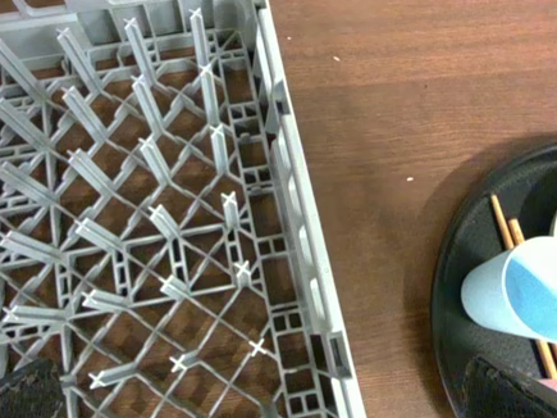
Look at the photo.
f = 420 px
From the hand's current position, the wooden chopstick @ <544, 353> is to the right.
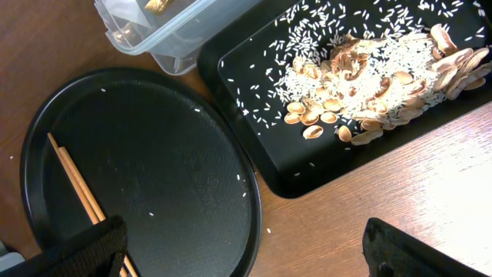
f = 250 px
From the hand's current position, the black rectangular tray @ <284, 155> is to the right.
